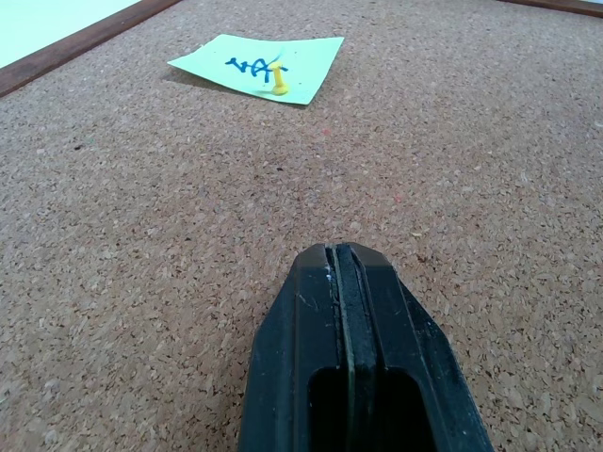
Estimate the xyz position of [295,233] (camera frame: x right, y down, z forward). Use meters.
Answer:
(-0.002, 0.002, 0.117)

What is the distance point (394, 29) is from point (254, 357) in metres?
0.219

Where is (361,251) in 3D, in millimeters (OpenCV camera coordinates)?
(15, 6, 93)

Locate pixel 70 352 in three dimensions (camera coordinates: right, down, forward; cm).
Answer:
(-5.7, 3.1, 9.1)

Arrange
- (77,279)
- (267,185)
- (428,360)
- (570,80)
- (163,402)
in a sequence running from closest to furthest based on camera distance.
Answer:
1. (428,360)
2. (163,402)
3. (77,279)
4. (267,185)
5. (570,80)

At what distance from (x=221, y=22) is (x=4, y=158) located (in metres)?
0.145

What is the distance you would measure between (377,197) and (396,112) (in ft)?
0.180

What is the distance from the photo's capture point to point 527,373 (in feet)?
0.293

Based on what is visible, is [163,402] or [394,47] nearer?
[163,402]

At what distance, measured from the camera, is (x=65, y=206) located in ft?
0.401

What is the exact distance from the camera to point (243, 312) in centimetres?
9.9

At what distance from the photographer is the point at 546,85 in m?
0.181

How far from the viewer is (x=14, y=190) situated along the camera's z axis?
127 millimetres

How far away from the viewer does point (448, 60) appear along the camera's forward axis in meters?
0.196

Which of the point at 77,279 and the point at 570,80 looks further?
the point at 570,80

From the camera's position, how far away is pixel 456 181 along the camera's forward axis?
0.134m

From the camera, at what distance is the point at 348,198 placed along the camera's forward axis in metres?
0.128

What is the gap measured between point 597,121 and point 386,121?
9.5cm

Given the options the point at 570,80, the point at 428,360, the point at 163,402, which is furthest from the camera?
the point at 570,80

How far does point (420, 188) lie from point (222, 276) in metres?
0.075

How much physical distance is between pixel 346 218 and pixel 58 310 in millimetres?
87

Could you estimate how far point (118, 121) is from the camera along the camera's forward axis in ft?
0.506

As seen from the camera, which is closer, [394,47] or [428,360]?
[428,360]
